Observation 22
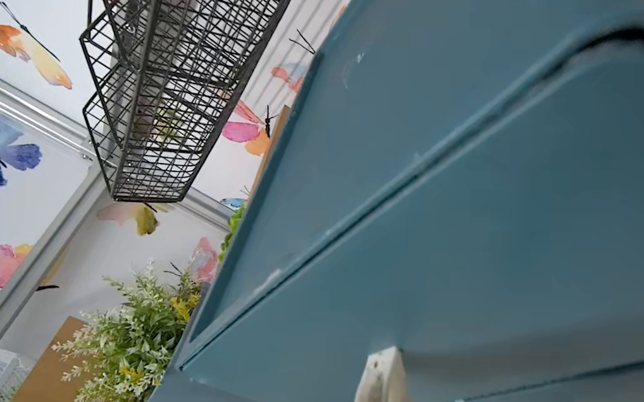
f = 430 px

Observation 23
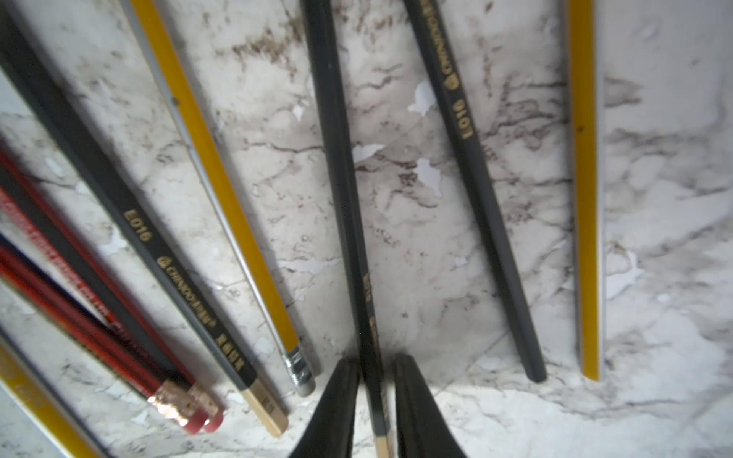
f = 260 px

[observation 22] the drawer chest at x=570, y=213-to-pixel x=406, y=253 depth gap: 21 millimeters
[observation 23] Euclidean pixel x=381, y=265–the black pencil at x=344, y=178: 30 millimeters
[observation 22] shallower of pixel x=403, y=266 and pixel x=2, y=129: pixel x=403, y=266
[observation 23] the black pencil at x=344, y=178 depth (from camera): 71 millimeters
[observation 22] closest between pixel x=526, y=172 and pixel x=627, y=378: pixel x=526, y=172
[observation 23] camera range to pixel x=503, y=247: 79 millimeters
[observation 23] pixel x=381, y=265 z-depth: 85 millimeters
